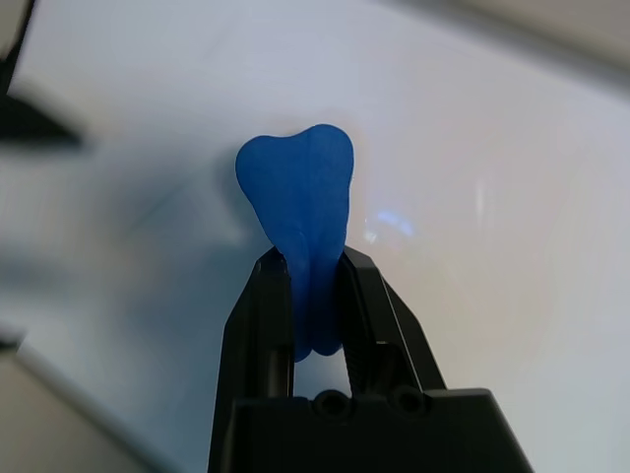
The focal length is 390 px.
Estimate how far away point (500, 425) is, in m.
0.062
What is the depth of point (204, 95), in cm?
16.7
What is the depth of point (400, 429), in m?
0.061
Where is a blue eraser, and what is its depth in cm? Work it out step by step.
Location: (293, 177)
Edge pixels: (290, 137), (331, 353)
Size in pixels = √((331 - 290)² + (353 - 137)²) = 220 px
Actual size ≈ 7.1 cm
Distance = focal length × actual size / size in pixels = 390 × 7.1 / 220 = 12.6 cm
